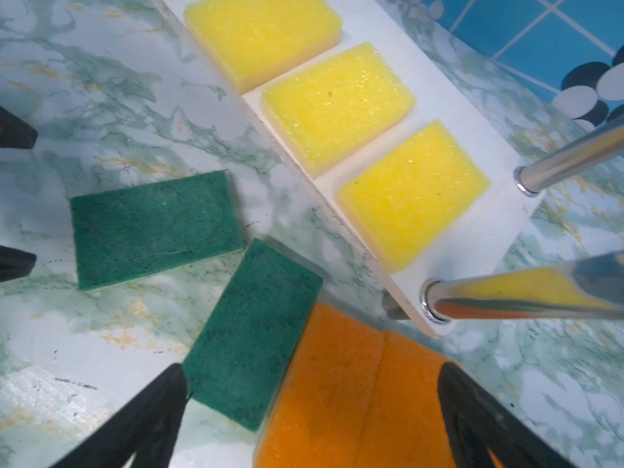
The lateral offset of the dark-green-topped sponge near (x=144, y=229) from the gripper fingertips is 13 centimetres to the left.
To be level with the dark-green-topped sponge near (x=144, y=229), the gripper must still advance 12 centimetres.
